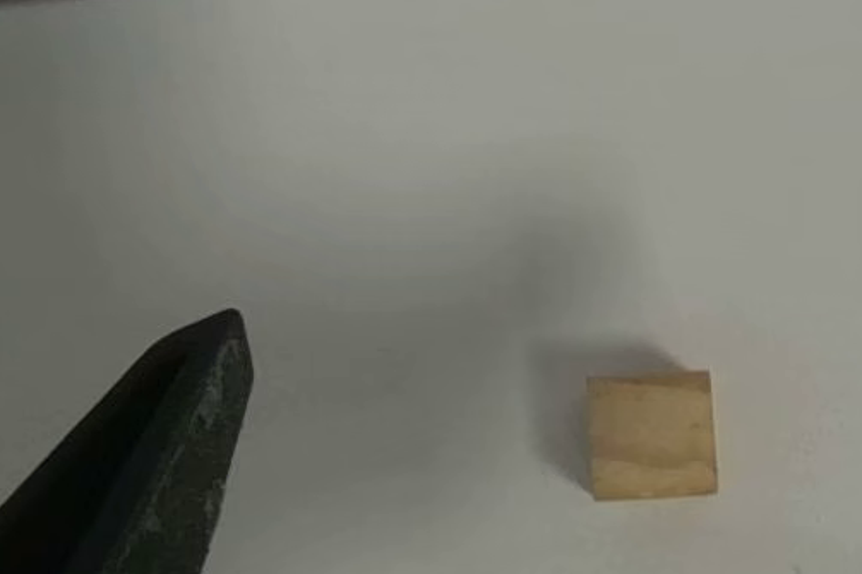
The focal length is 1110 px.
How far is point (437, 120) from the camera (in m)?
0.27
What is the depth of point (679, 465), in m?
0.23
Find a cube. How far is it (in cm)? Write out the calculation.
Pixel: (653, 436)
Opposite edges: (584, 439), (716, 431)
Apparent size = √((716 - 584)² + (439 - 431)²) = 132 px
Real size ≈ 2.7 cm
Depth = focal length · real size / apparent size = 1110 · 2.7 / 132 = 22.7 cm
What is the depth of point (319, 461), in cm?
26.4
